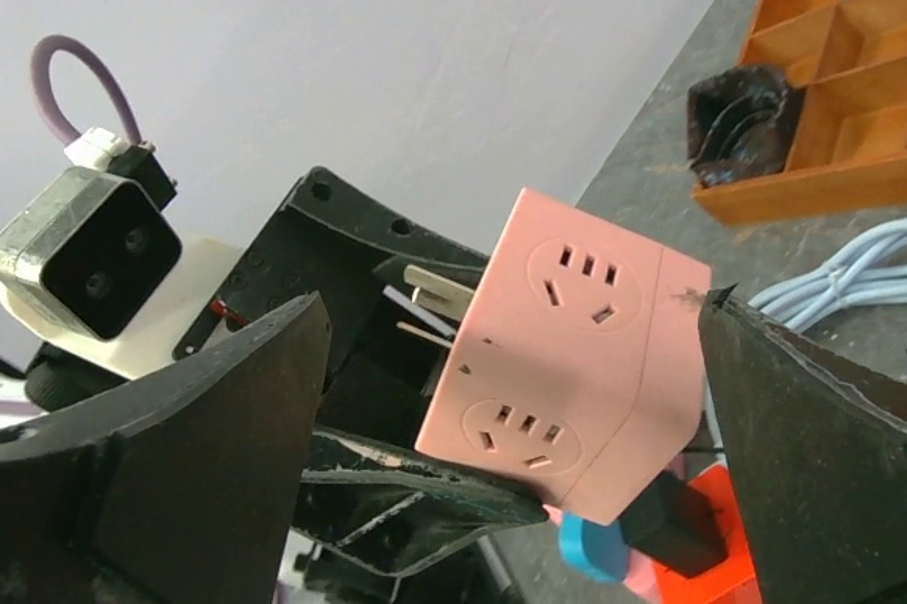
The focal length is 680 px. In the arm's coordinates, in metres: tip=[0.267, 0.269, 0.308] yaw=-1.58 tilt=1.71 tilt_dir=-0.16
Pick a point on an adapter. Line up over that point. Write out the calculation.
Adapter: pixel (567, 397)
Where the gripper would land: (603, 366)
Offset right in the image ≈ -0.009 m
Offset up in the image ≈ -0.006 m
Image right, in the arm's axes = (cos(yaw), sin(yaw)) = (cos(-1.58), sin(-1.58)) = (-0.009, -1.000)
Image up, in the arm's axes = (-sin(yaw), cos(yaw)) = (1.000, -0.009)
Move = offset right × image right + offset up × image up = -0.009 × (-0.009, -1.000) + (-0.006) × (1.000, -0.009) = (-0.006, 0.009) m
New position = tip + move = (0.267, 0.269) + (-0.006, 0.009) = (0.261, 0.278) m
Length of the move = √((-0.006)² + 0.009²) = 0.011 m
Lined up before the move (within 0.02 m)? 0.011 < 0.02, so yes
